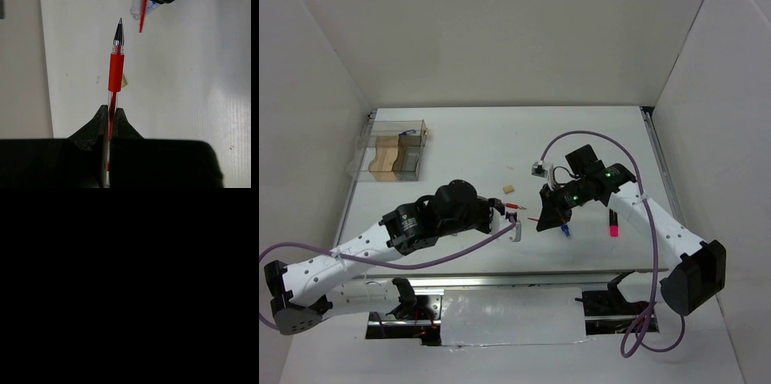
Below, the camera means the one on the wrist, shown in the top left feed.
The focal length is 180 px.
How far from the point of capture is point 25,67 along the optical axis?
2.155 ft

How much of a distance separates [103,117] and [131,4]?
1.254ft

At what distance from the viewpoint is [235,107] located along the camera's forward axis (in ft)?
1.014

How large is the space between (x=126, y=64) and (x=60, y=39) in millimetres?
323

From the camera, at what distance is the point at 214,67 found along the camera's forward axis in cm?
32.1

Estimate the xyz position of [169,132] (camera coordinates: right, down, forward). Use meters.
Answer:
(0.098, 0.087, 0.394)

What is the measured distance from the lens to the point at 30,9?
0.667 metres

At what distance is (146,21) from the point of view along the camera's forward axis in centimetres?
39.7

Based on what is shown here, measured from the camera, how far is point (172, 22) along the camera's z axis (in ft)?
1.180

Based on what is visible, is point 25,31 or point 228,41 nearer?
point 228,41

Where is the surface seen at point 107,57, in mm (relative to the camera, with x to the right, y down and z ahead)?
(-51, -101, 487)

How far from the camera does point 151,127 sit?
0.423m

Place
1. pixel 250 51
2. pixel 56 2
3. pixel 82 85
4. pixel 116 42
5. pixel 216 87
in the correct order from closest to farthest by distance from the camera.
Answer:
pixel 116 42 < pixel 250 51 < pixel 216 87 < pixel 82 85 < pixel 56 2

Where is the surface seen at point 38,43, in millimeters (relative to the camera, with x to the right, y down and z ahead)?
(-358, -206, 695)

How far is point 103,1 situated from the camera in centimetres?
47.3

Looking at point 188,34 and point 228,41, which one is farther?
point 188,34

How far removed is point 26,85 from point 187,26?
0.608 meters

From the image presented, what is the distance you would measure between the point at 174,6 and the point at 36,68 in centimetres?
57.8

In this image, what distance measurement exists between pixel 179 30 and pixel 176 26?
0.034 ft

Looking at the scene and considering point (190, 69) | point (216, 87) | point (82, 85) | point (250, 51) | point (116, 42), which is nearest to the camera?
point (116, 42)

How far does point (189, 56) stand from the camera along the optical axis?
34.7 cm

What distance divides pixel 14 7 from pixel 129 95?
559 millimetres

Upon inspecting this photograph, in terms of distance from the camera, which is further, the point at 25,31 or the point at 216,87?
the point at 25,31
